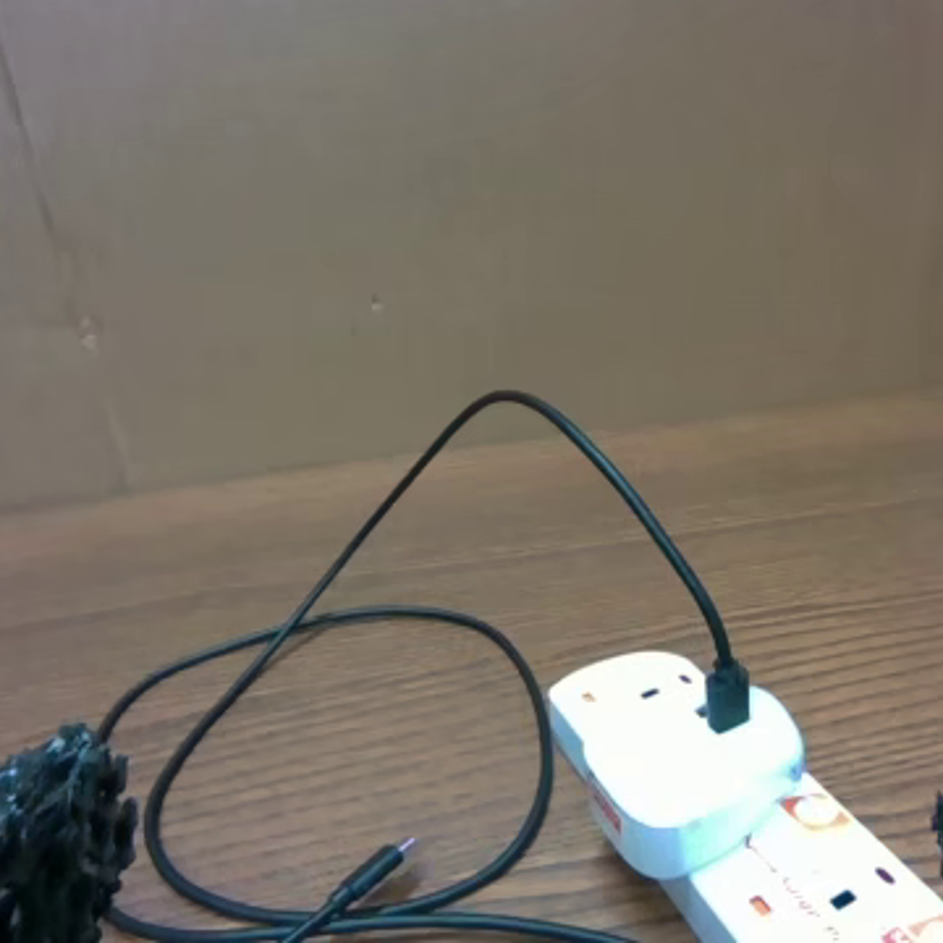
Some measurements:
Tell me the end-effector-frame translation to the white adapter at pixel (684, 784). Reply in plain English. 3.9 cm right, 12.3 cm down and 12.3 cm forward in the hand's frame.
